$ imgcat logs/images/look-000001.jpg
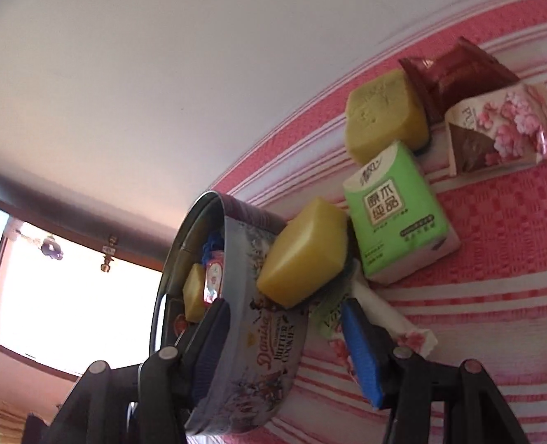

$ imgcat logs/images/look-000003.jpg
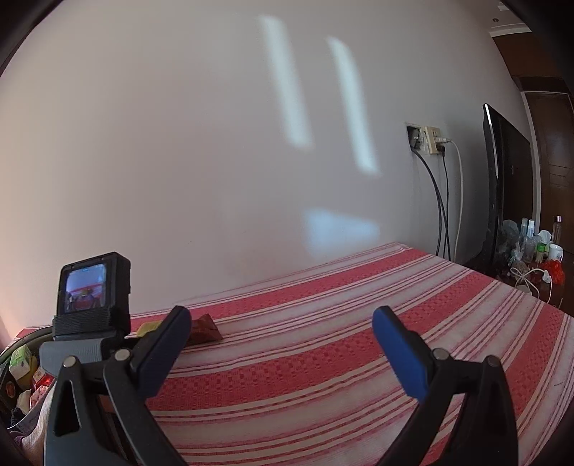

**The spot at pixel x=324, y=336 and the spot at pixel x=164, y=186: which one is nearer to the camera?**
the spot at pixel x=324, y=336

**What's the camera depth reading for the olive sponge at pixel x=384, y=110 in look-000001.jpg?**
136 mm

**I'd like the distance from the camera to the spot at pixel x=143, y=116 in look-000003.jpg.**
302 mm

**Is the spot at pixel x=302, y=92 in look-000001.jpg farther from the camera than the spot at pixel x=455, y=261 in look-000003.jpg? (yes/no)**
no

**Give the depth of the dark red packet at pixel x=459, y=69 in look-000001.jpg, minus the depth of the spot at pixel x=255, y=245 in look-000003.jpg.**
-324 mm

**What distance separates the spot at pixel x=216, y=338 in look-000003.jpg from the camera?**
272 mm

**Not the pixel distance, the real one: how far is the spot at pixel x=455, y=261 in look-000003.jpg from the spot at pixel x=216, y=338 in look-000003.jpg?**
811 mm

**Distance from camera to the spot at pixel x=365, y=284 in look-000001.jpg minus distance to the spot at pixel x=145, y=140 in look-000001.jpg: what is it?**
-321 mm

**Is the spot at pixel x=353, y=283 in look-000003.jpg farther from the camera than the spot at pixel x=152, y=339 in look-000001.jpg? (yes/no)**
yes

